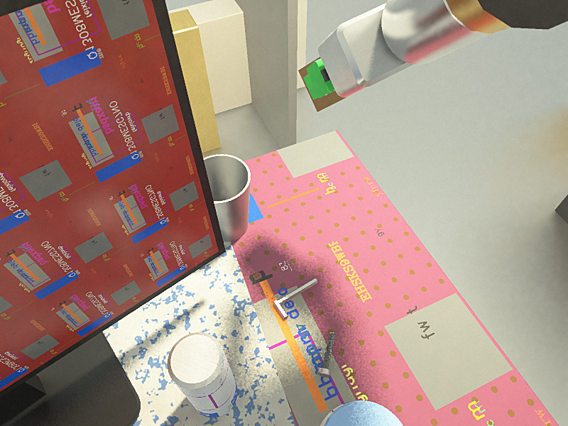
- distance from pixel 191,86 to the cup near 226,187? Tell me briefly.
- Roughly 108 centimetres in a straight line.
- The cup near 226,187 — depth? Tell me briefly.
- Looks like 63 centimetres.
- Which one is more distant from the lens: the hex key near 292,295 or pixel 28,246? Answer in a sentence.
- The farther one is the hex key near 292,295.
- Depth of pixel 215,344 from the viewer? Answer in a sentence.
- It's 41 centimetres away.
- Pixel 215,344 is how far from the bolt near 327,357? Tell me briefly.
- About 17 centimetres.
- Farther one, pixel 435,65 or the can near 203,373? Tell me briefly.
- Looks like pixel 435,65.
